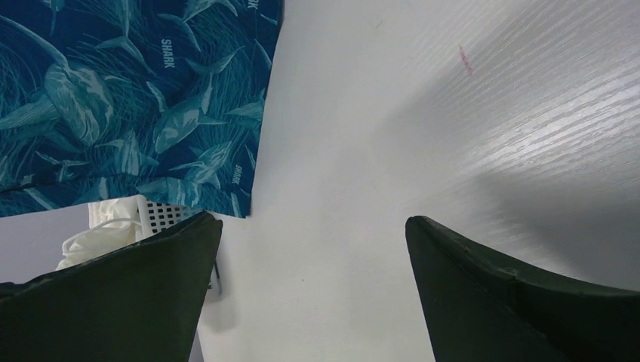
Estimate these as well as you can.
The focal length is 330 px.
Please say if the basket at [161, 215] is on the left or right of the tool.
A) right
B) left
B
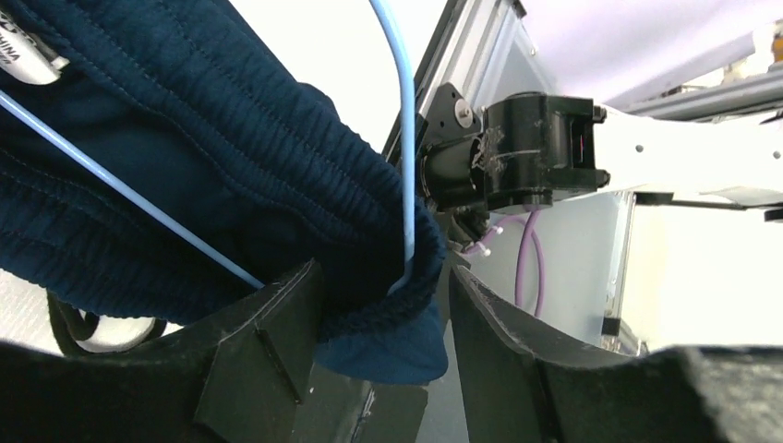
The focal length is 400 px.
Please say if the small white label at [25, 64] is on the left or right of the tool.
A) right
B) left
B
